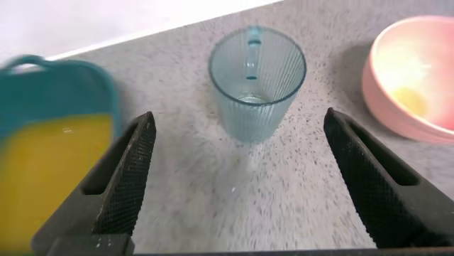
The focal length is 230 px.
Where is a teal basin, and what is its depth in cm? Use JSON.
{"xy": [42, 78], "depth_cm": 25.8}
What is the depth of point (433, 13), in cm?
35.2
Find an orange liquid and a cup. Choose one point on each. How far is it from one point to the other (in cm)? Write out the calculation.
Orange liquid: at (49, 163), depth: about 28.4 cm
Cup: at (257, 81), depth: about 28.0 cm
Difference across the image: about 27.8 cm
Depth difference = 28.4 - 28.0 = 0.4 cm
Total distance = sqrt(difference across the image^2 + depth difference^2) = sqrt(27.8^2 + 0.4^2) = 27.8 cm
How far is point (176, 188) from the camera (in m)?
0.265
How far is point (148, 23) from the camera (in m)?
0.357
